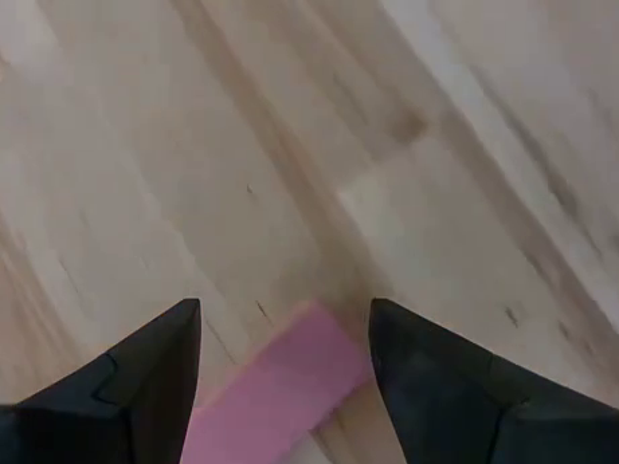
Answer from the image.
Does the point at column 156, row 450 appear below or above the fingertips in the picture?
below
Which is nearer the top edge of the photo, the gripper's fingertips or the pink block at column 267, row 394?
the gripper's fingertips
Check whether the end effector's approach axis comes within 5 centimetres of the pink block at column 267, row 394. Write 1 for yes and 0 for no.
1
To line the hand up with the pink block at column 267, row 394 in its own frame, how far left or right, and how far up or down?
left: 0.5 centimetres; down: 2.8 centimetres
